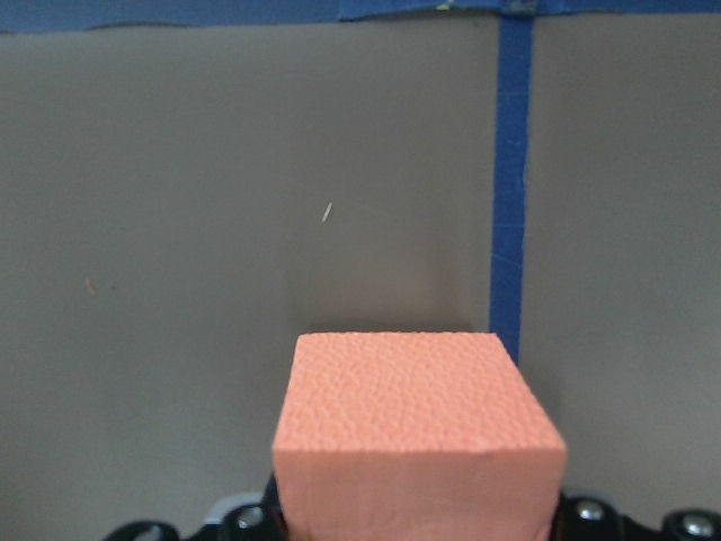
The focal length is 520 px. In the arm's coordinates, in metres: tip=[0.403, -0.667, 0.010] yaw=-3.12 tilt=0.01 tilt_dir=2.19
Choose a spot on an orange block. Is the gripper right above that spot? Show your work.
Orange block: at (414, 436)
Spot straight below the gripper: (399, 443)
Gap right in the image ~ 0.001 m
Gap up in the image ~ 0.027 m
Image right, in the arm's axes = (cos(yaw), sin(yaw)) = (cos(-3.12), sin(-3.12)) = (-1.000, -0.022)
Image up, in the arm's axes = (-sin(yaw), cos(yaw)) = (0.022, -1.000)
Move = gap right * image right + gap up * image up = 0.001 * (-1.000, -0.022) + 0.027 * (0.022, -1.000) = (0.000, -0.027) m
New position = tip + move = (0.403, -0.667) + (0.000, -0.027) = (0.403, -0.694) m
Length of the move = sqrt(0.000**2 + (-0.027)**2) = 0.027 m
Lined up (within 0.02 m)? 0.027 >= 0.02, so no
